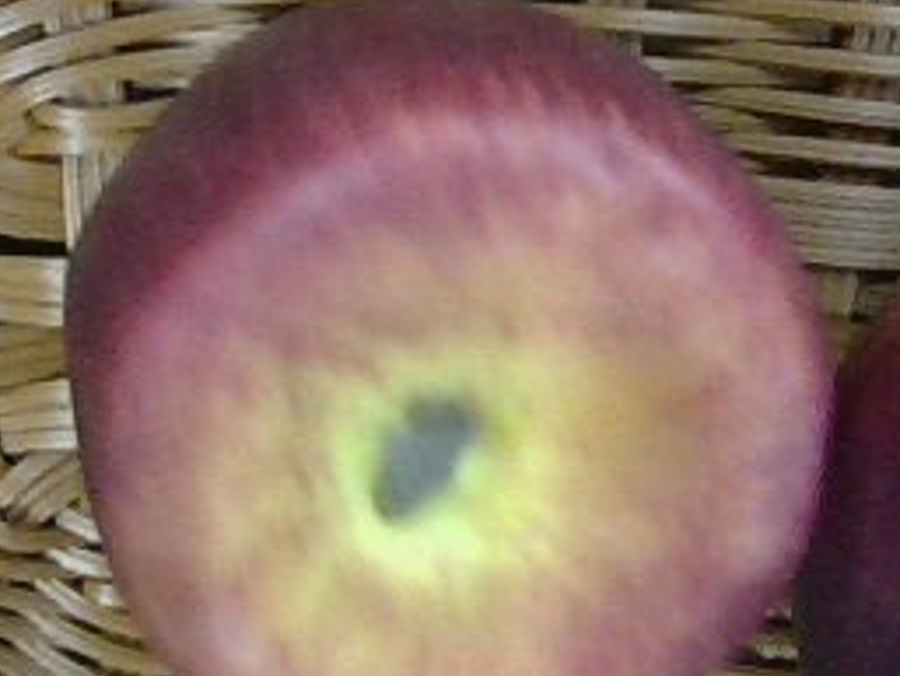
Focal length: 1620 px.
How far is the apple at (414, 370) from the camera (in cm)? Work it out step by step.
Actual size ≈ 7.1 cm
Opposite edges: (162, 118), (712, 668)
Size in the image = √((712 - 162)² + (668 - 118)²) = 778 px
Distance from the camera = focal length · actual size / size in the image = 1620 · 7.1 / 778 = 14.8 cm
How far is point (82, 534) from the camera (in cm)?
21.1
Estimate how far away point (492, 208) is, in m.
0.134
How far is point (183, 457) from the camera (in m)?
0.140
